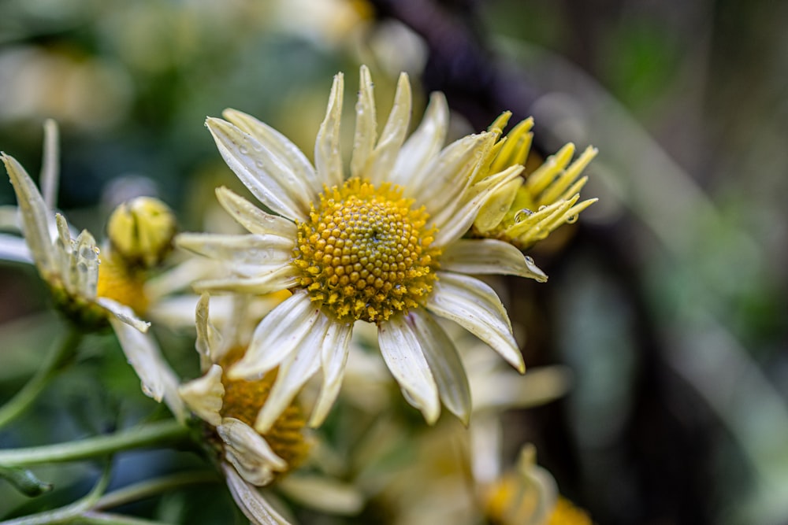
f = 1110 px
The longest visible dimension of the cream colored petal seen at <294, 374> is 0.015 metres.
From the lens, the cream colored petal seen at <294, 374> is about 0.126 metres away.
